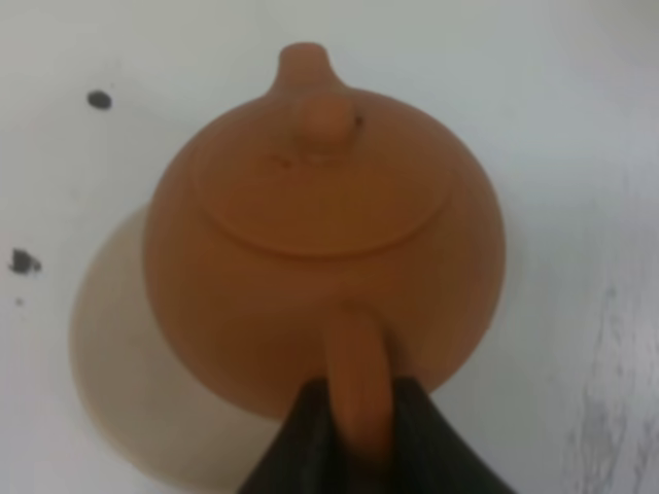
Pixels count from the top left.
[request] Less than 4.3 inches from the camera: is that where pixel (618, 124) is? Answer yes or no.
[reply] no
[request] Determine the distance from pixel (618, 124) to pixel (90, 249). I need it in inches. No need to be exact. Number only.
[reply] 8
[request] Depth to pixel (90, 249), please. I need it in inches. No need to be exact. Number only.
[reply] 9
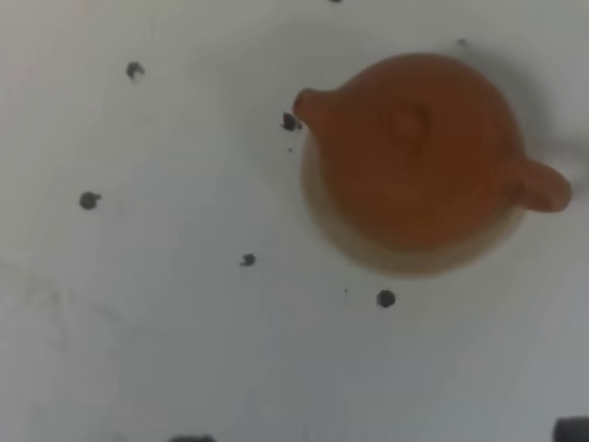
[request] Less than 40 inches from the camera: is that where pixel (234, 408) is? Answer yes or no.
[reply] yes
[request] Determine the distance from pixel (306, 336) to pixel (234, 408). I need it in inches. No need to be exact. Number only.
[reply] 2
[request] Depth to pixel (41, 61), please. I need it in inches. No need to be exact. Number only.
[reply] 18
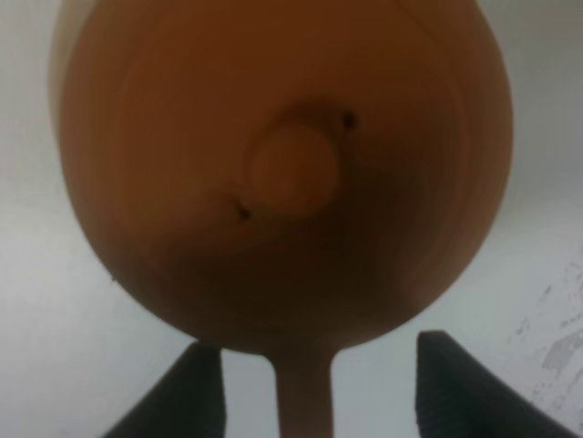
[request] Less than 4 inches from the camera: is that where pixel (145, 415) is? Answer yes or no.
[reply] yes
[request] Determine the distance from pixel (7, 304) to pixel (54, 120). I need it in inches. No need to be exact. Number only.
[reply] 2
[request] Depth to pixel (15, 84), please. I need it in inches. No need to be exact. Number only.
[reply] 6
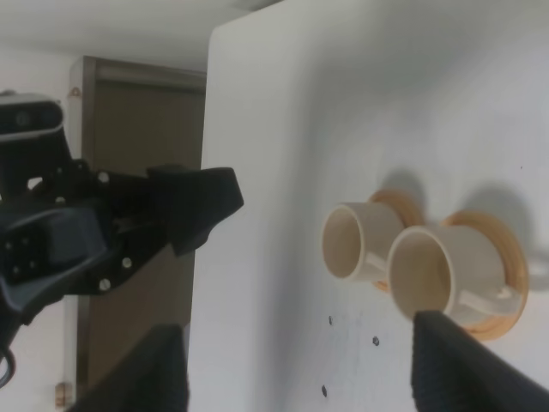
[request] Less than 30 inches from the camera: is that where pixel (380, 190) is? Answer yes or no.
[reply] yes
[request] Determine the distance from pixel (297, 191) to pixel (380, 190). I need it in inches. No need to be exact. Number only.
[reply] 5
[request] Depth to pixel (509, 111), please. I need it in inches. No need to be exact. Number only.
[reply] 11
